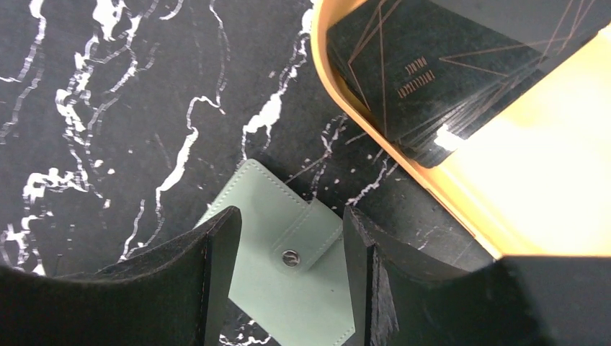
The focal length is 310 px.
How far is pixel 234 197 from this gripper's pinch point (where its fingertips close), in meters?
0.038

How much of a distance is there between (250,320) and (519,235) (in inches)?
6.29

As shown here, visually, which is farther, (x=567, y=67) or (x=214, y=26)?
(x=214, y=26)

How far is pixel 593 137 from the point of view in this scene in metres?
0.133

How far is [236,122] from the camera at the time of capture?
18.0 centimetres

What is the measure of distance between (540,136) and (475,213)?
1.73 inches

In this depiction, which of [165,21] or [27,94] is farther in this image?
[27,94]

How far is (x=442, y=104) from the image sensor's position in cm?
12.0

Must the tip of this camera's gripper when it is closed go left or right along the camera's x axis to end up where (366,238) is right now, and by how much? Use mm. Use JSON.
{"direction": "right", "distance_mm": 27}

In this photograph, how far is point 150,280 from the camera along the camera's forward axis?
2.46 inches

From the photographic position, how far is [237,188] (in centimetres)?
17.0

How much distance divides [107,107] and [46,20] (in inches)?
2.84

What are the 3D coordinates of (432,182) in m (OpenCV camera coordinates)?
(0.061, 0.003, 0.151)

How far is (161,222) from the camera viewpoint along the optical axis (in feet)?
0.674

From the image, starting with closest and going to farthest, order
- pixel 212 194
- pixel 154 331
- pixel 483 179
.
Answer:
pixel 154 331 → pixel 483 179 → pixel 212 194

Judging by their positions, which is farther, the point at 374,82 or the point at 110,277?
the point at 374,82

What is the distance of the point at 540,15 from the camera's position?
4.25 inches

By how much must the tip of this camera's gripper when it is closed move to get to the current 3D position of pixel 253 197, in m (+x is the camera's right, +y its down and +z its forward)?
(-0.021, -0.006, 0.019)

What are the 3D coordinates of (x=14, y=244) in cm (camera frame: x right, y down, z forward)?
(-23.4, 5.4, 24.8)

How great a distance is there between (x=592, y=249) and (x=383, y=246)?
4.66 inches

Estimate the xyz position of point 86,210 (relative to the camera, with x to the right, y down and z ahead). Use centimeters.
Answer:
(-15.7, 2.5, 22.2)

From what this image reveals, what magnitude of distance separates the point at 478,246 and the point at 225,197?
0.134 m

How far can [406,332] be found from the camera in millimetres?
62

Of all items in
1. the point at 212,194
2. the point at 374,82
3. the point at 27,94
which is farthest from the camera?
the point at 27,94

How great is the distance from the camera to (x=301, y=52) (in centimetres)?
16.5

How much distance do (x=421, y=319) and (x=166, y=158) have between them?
18.2cm

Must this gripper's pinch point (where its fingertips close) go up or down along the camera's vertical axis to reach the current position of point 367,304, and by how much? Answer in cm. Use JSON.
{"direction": "down", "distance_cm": 2.0}
